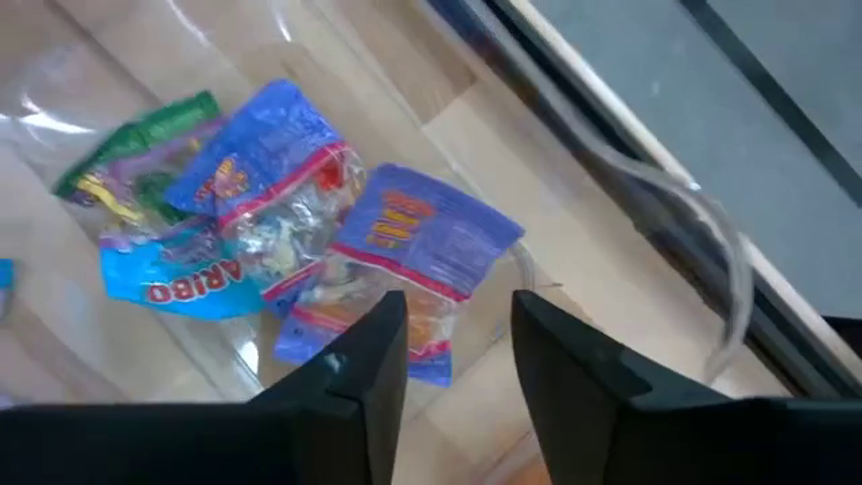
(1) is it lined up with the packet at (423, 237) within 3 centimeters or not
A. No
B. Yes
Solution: B.
